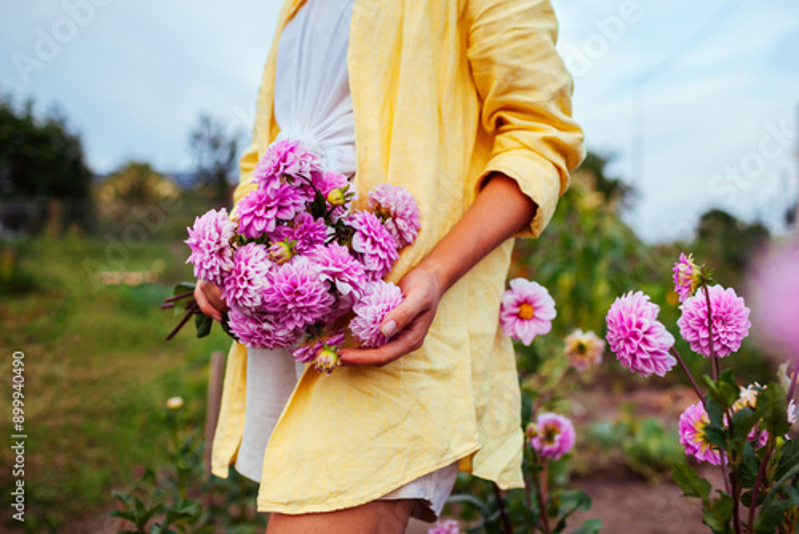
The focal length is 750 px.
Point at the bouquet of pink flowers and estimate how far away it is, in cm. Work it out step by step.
Pixel: (304, 258)
Edge pixels: (187, 261), (413, 242)
Size in pixels = sqrt((413 - 187)**2 + (261 - 242)**2) = 227 px
Physical size ~ 31.0 cm
Distance from the camera = focal length * physical size / size in pixels = 750 * 31.0 / 227 = 102.4 cm
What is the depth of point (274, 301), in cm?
99.9
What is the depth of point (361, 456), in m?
1.05
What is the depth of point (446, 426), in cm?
109.2
